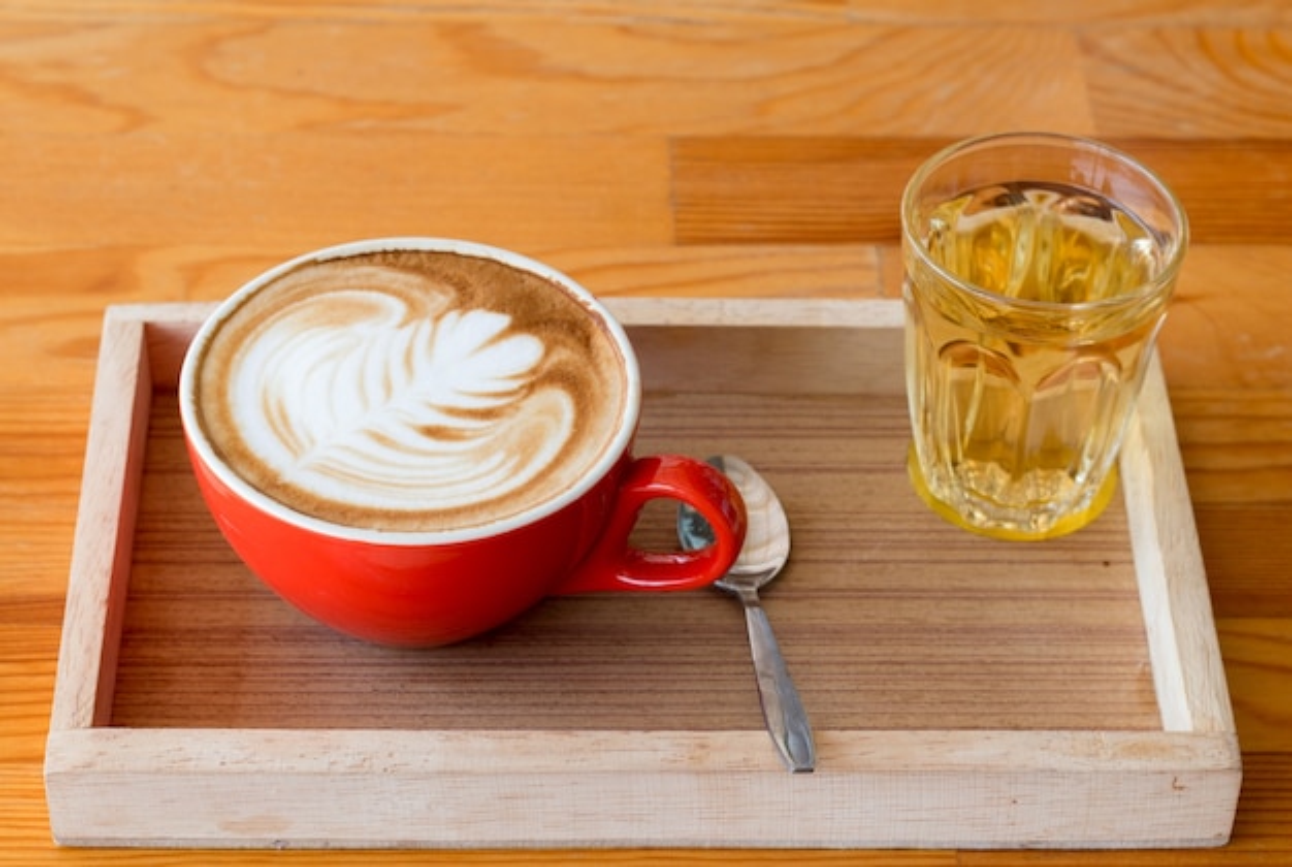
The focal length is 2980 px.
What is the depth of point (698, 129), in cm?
91.4
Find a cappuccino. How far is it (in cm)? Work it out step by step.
Location: (411, 389)
Endpoints: (192, 384), (630, 397)
Apparent size = sqrt((630 - 192)**2 + (397 - 384)**2) = 438 px
Physical size ~ 10.3 cm
Depth = focal length * physical size / apparent size = 2980 * 10.3 / 438 = 70.1 cm
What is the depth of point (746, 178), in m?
0.893
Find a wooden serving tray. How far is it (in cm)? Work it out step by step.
Location: (657, 680)
Endpoints: (62, 655), (1210, 647)
Apparent size = sqrt((1210 - 62)**2 + (655 - 647)**2) = 1148 px
Physical size ~ 27.3 cm
Depth = focal length * physical size / apparent size = 2980 * 27.3 / 1148 = 70.9 cm
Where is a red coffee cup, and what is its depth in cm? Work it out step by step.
Location: (395, 543)
Endpoints: (184, 366), (741, 543)
Apparent size = sqrt((741 - 184)**2 + (543 - 366)**2) = 584 px
Physical size ~ 13.5 cm
Depth = focal length * physical size / apparent size = 2980 * 13.5 / 584 = 68.9 cm
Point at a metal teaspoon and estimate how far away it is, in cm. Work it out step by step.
Location: (756, 620)
Endpoints: (727, 455), (797, 768)
Apparent size = sqrt((797 - 727)**2 + (768 - 455)**2) = 321 px
Physical size ~ 7.9 cm
Depth = focal length * physical size / apparent size = 2980 * 7.9 / 321 = 73.3 cm
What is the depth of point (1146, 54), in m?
0.954
